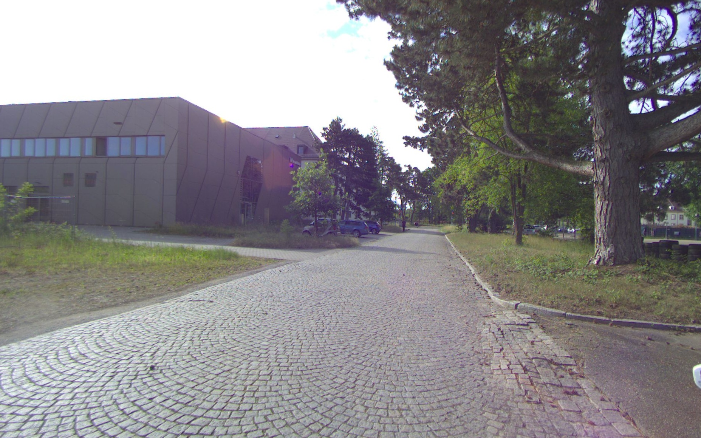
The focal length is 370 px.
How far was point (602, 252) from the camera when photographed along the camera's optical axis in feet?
29.4

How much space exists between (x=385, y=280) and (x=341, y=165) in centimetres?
5602

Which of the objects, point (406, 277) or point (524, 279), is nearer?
point (524, 279)

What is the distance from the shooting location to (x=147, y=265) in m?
10.1

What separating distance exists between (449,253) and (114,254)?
13257mm

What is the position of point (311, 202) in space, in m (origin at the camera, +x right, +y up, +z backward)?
(-2.41, 0.94, -22.72)

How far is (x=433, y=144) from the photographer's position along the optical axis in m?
19.0

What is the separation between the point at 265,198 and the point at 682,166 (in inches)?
1550

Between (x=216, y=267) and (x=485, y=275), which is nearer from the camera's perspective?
(x=485, y=275)

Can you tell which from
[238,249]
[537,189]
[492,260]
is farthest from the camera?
[537,189]

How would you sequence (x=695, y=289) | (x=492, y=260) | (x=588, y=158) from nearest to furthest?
(x=695, y=289), (x=588, y=158), (x=492, y=260)

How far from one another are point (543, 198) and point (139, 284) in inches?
862

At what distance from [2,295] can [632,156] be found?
12967 mm

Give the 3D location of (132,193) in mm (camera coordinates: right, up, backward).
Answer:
(-17520, 1989, -29886)

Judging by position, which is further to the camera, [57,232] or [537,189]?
[537,189]

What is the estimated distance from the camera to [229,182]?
3674 centimetres

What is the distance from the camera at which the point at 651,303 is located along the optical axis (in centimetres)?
612

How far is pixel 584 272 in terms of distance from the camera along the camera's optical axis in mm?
8092

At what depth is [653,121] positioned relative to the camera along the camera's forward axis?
961 cm

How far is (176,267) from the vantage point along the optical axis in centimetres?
993

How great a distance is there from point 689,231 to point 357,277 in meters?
66.8

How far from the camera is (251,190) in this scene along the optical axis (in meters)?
41.3

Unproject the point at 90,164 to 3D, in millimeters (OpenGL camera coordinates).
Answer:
(-21309, 4255, -30564)
